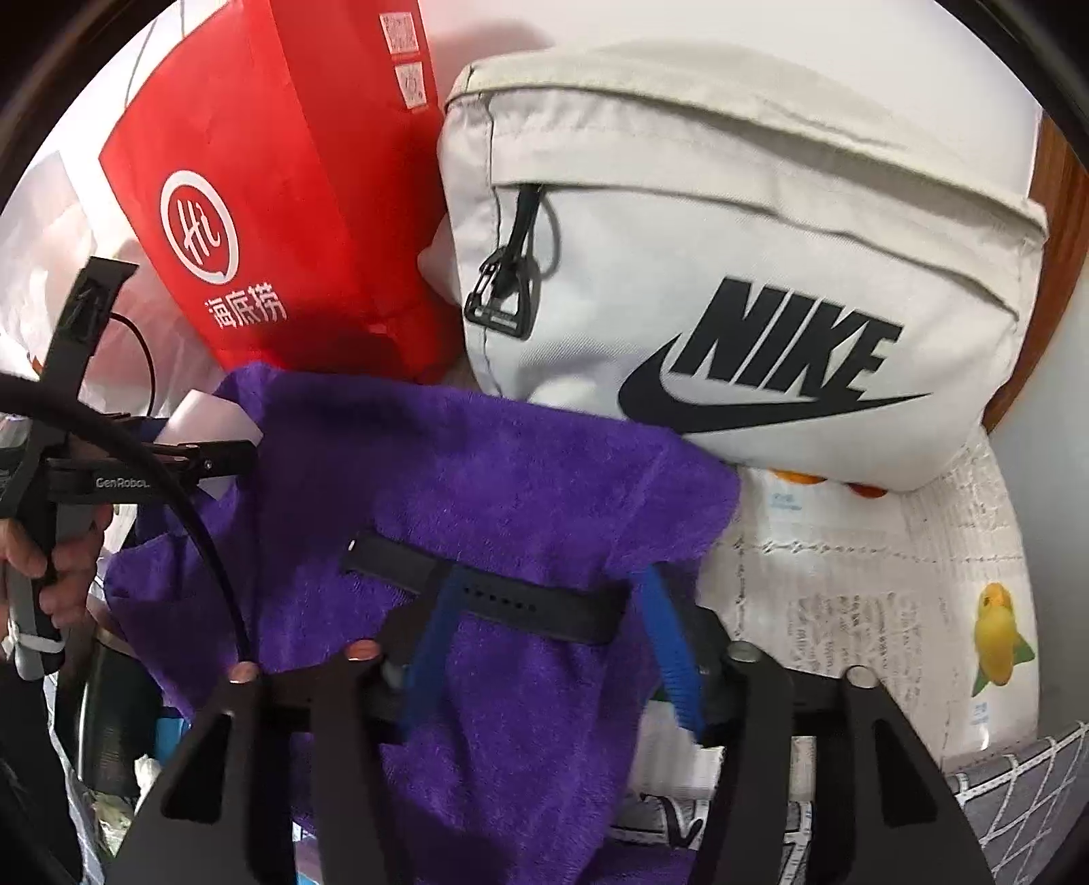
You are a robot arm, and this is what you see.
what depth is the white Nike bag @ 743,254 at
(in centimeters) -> Approximately 12.5 cm.
